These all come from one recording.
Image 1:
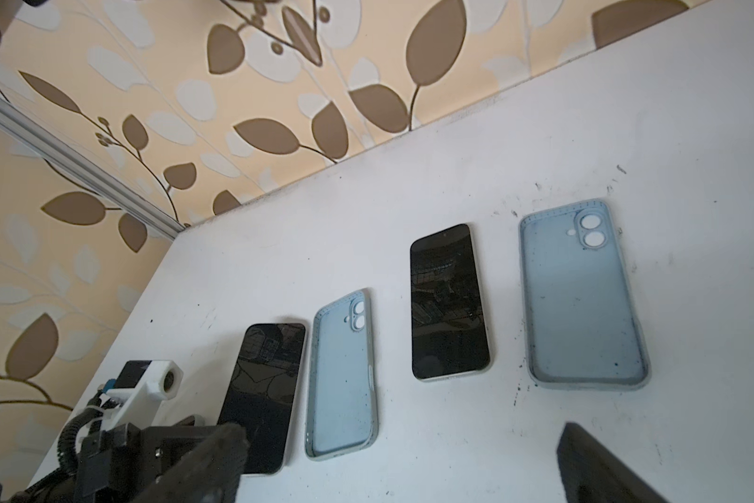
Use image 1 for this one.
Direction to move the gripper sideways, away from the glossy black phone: right.
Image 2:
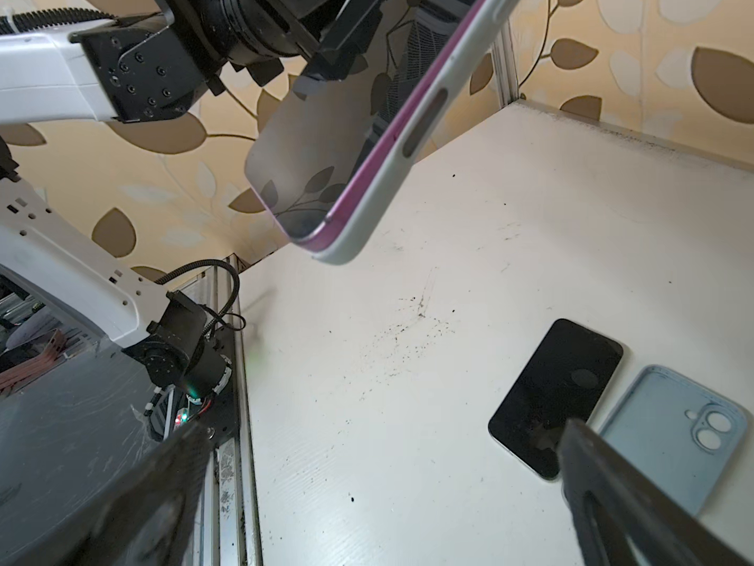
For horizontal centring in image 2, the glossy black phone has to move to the left.
